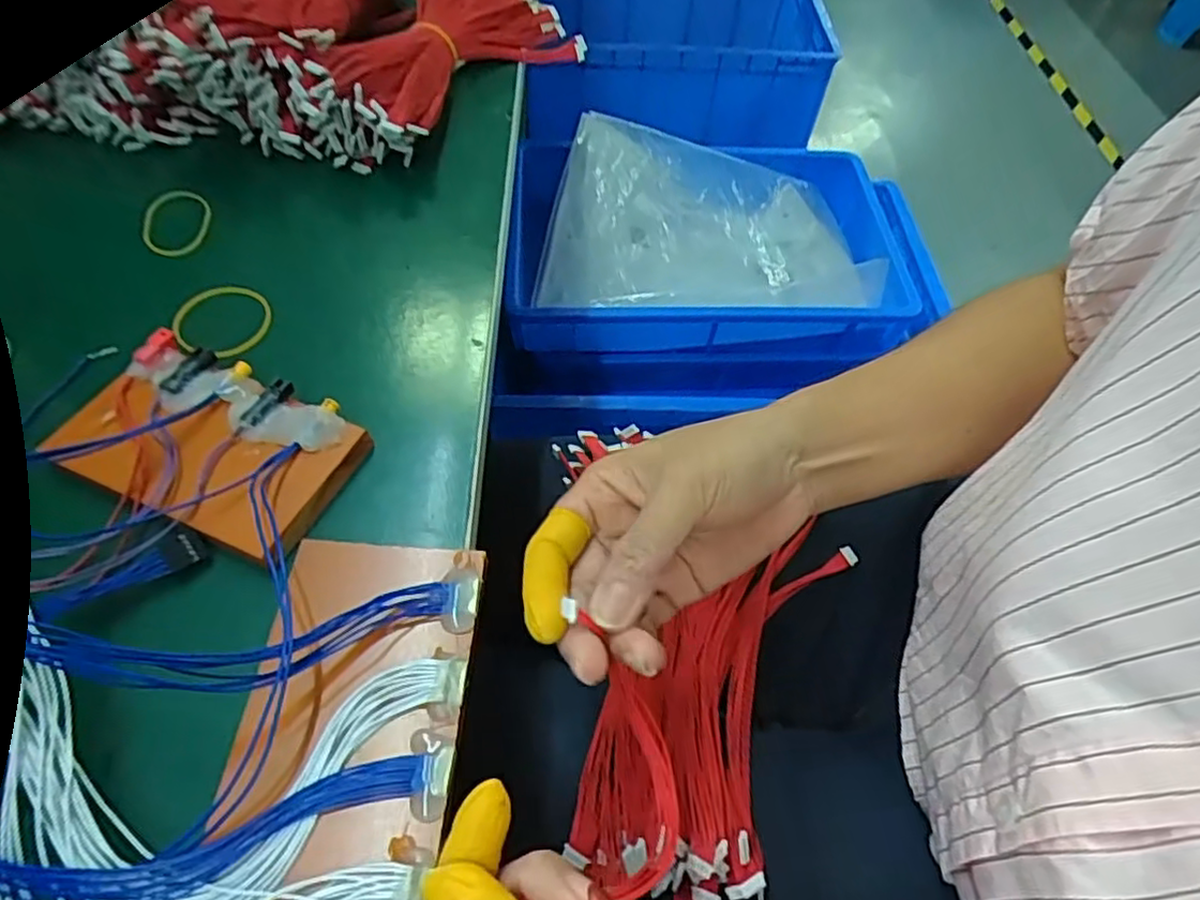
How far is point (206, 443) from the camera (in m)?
0.300
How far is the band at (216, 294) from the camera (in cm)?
36.9
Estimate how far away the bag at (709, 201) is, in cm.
82.3
